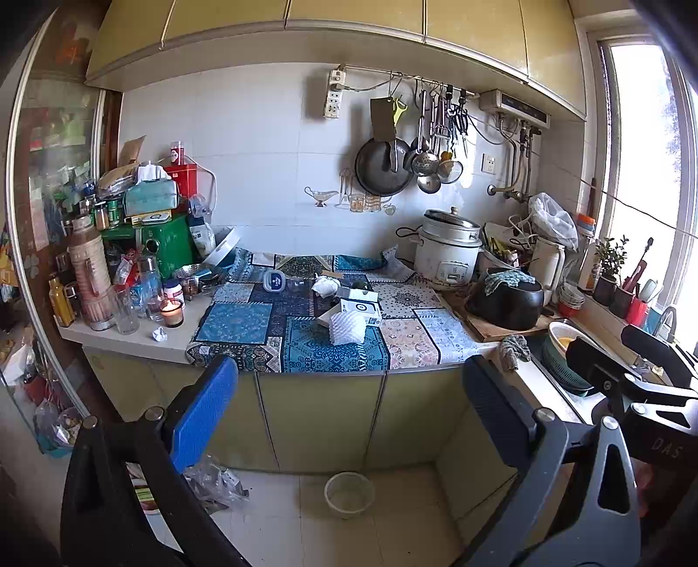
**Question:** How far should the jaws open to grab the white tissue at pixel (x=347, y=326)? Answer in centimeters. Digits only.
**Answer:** 8.9

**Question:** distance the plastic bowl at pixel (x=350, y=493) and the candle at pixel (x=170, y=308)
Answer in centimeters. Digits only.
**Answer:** 91.9

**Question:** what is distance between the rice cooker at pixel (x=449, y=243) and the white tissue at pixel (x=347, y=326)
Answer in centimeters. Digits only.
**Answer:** 48.4

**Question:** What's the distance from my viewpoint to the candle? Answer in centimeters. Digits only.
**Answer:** 60.6

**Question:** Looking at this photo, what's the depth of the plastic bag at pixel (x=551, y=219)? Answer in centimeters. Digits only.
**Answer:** 76.0

